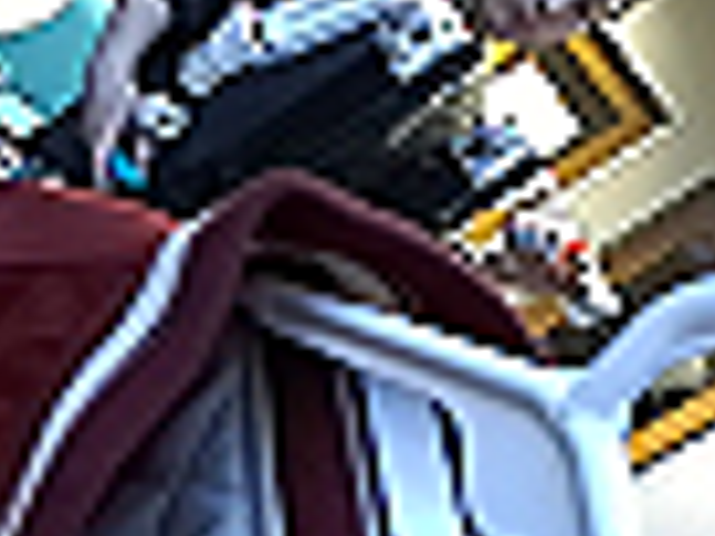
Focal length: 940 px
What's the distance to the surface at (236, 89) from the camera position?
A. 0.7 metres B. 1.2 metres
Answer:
B
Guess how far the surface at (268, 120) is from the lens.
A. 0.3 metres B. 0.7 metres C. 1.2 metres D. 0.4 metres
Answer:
C
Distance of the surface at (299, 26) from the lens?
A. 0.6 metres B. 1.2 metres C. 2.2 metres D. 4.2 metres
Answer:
B
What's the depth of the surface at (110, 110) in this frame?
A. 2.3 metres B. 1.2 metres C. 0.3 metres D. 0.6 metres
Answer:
B
